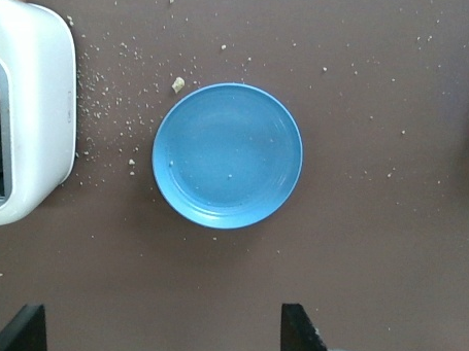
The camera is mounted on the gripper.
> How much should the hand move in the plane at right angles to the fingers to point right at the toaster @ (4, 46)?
Left: 152 mm, then up: 146 mm.
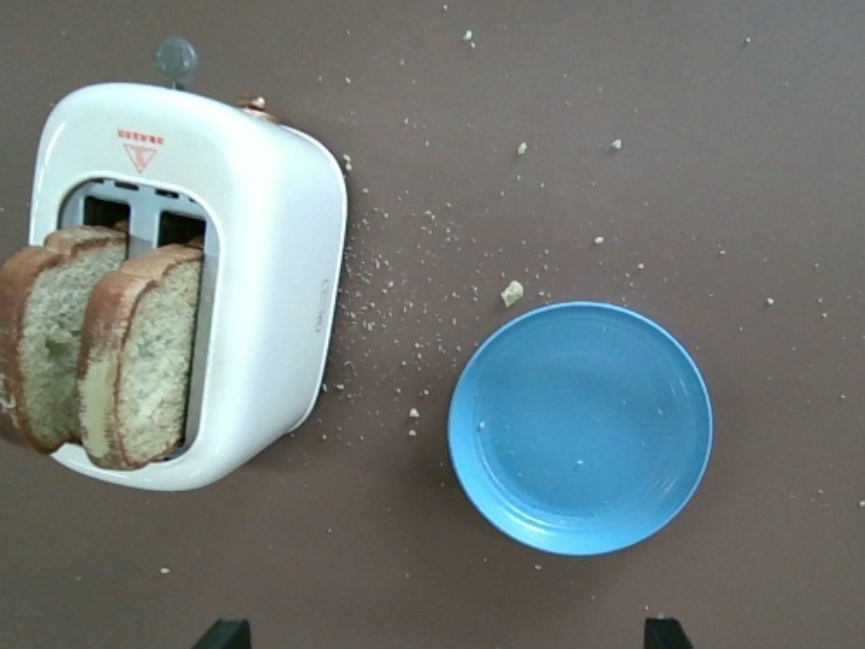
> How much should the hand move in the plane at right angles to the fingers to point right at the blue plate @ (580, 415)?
Right: 78 mm, then up: 4 mm.
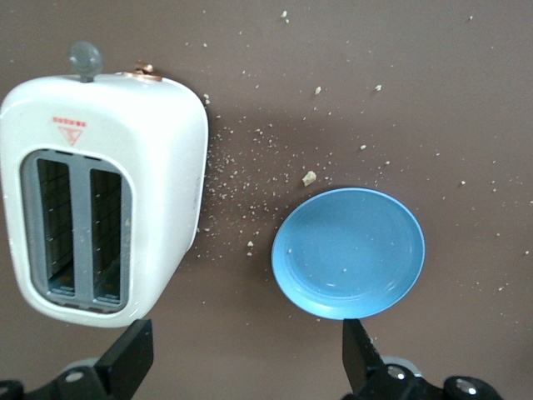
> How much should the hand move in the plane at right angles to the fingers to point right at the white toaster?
Left: 114 mm, then up: 91 mm.
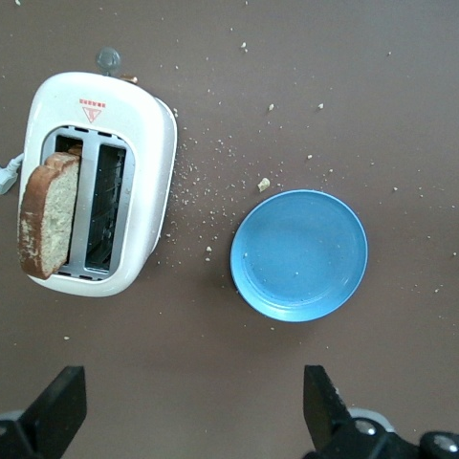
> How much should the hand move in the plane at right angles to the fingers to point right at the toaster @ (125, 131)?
Left: 77 mm, then up: 141 mm.
